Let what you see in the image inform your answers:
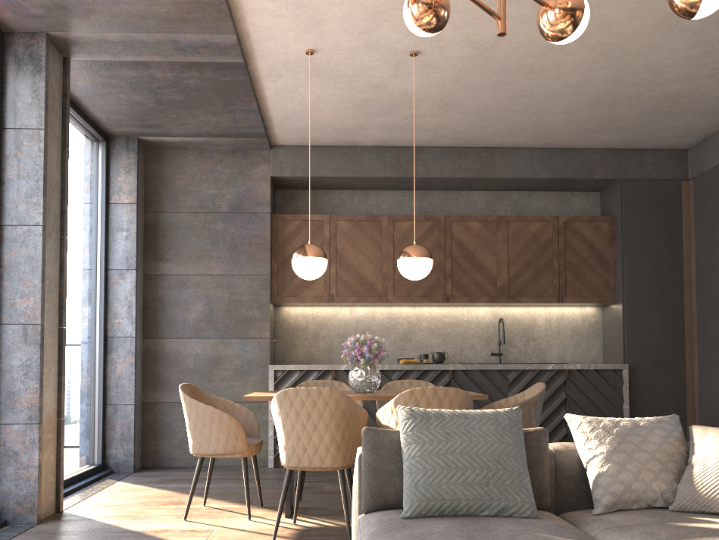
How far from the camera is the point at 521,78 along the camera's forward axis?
509 cm

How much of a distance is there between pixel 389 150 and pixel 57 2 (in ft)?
10.9

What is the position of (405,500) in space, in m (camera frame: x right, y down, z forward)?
(0.18, 0.87, 2.46)

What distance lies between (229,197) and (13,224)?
2542mm

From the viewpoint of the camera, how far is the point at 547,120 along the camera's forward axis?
5.93 meters

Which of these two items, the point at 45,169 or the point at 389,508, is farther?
the point at 45,169

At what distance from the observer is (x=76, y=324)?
5356 millimetres

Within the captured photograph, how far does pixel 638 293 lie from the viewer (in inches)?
255

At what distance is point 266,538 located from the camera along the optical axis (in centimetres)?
356

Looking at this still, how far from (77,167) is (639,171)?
203 inches

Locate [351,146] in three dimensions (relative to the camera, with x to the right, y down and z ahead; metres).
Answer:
(-0.07, -1.18, 6.59)

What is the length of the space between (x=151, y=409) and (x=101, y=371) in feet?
2.07

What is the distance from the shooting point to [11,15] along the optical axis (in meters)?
4.10

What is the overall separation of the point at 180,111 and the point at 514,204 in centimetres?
347

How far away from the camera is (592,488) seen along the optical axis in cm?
264

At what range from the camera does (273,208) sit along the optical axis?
675cm

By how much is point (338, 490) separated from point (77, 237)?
2.91m

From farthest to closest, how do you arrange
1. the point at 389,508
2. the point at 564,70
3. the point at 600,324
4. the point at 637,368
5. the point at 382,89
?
the point at 600,324, the point at 637,368, the point at 382,89, the point at 564,70, the point at 389,508

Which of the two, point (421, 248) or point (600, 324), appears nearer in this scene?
point (421, 248)

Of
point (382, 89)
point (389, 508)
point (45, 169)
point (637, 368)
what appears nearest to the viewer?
point (389, 508)

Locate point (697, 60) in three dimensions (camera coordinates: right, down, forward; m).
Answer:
(2.34, -1.44, 4.81)

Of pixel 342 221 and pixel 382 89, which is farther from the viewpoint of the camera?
pixel 342 221

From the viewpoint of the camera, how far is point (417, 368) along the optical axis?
620 centimetres
